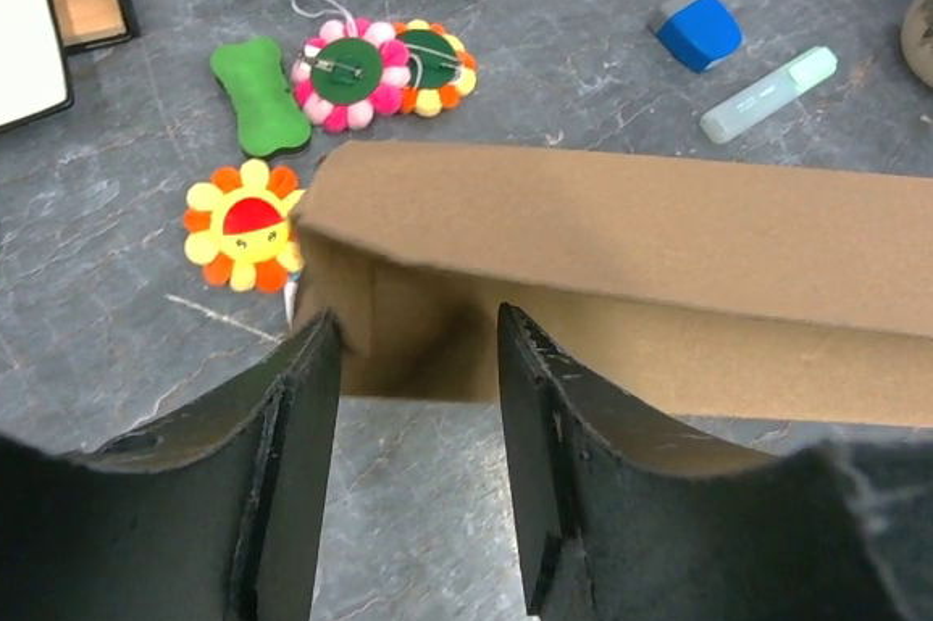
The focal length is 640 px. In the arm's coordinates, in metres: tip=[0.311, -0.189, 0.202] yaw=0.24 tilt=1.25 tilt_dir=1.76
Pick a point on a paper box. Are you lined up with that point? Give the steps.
Paper box: at (628, 226)
Going straight down, the gripper lands at: (368, 412)
Error right in the image ≈ 0.052 m
Error up in the image ≈ 0.025 m
Image right, in the arm's axes = (cos(yaw), sin(yaw)) = (cos(0.24), sin(0.24)) = (0.971, 0.238)
Image up, in the arm's axes = (-sin(yaw), cos(yaw)) = (-0.238, 0.971)
Move = error right × image right + error up × image up = 0.052 × (0.971, 0.238) + 0.025 × (-0.238, 0.971) = (0.045, 0.037) m
New position = tip + move = (0.311, -0.189) + (0.045, 0.037) = (0.356, -0.152) m
Length of the move = √(0.045² + 0.037²) = 0.058 m
Lined up (within 0.02 m)? 0.058 ≥ 0.02, so no
